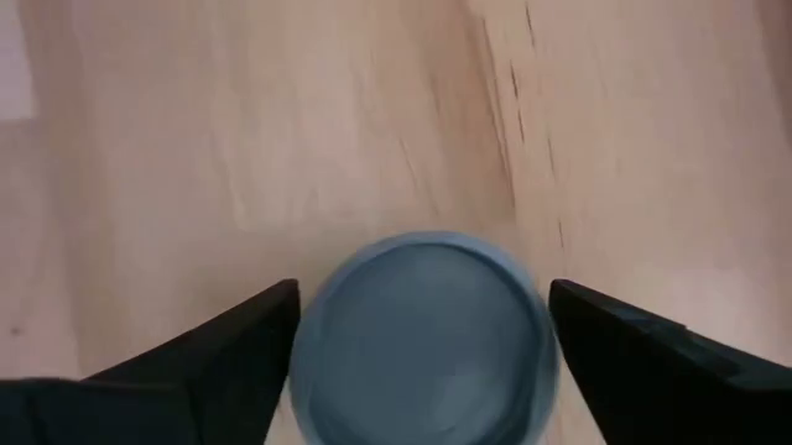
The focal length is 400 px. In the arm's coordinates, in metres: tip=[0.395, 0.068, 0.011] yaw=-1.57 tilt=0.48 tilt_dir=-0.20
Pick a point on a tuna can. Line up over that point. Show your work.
Tuna can: pixel (425, 334)
Where the gripper would land: (430, 293)
Gap right in the picture ≈ -0.003 m
Gap up in the picture ≈ -0.010 m
Picture right, in the arm's axes = (cos(yaw), sin(yaw)) = (cos(-1.57), sin(-1.57)) = (0.001, -1.000)
Picture up, in the arm's axes = (-sin(yaw), cos(yaw)) = (1.000, 0.001)
Move = gap right × picture right + gap up × picture up = -0.003 × (0.001, -1.000) + (-0.010) × (1.000, 0.001) = (-0.010, 0.003) m
Target = tip + move = (0.395, 0.068) + (-0.010, 0.003) = (0.385, 0.071) m
Length of the move = √((-0.010)² + 0.003²) = 0.010 m
Lined up before moving (within 0.02 m)? 0.010 < 0.02, so yes
